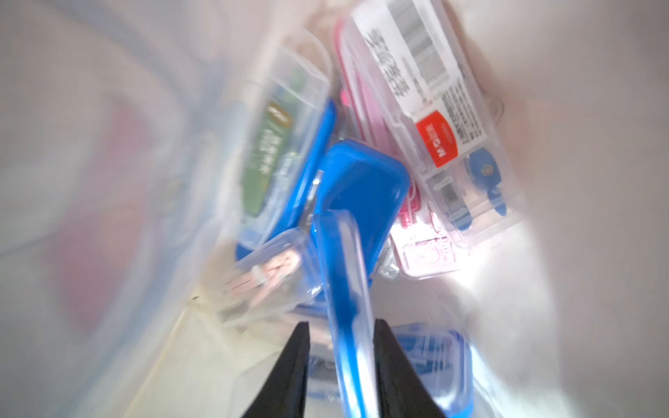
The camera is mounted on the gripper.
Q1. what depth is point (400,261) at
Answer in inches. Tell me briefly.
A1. Point (400,261) sits 6.3 in from the camera.

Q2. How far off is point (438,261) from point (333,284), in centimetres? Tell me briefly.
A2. Point (333,284) and point (438,261) are 8.5 cm apart.

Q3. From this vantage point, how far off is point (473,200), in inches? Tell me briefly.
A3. Point (473,200) lies at roughly 5.3 in from the camera.

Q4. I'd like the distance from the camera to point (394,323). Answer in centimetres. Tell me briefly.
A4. Point (394,323) sits 20.8 cm from the camera.

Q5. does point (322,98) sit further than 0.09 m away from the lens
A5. yes

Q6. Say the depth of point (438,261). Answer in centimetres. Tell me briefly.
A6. From the lens, point (438,261) is about 15.3 cm away.

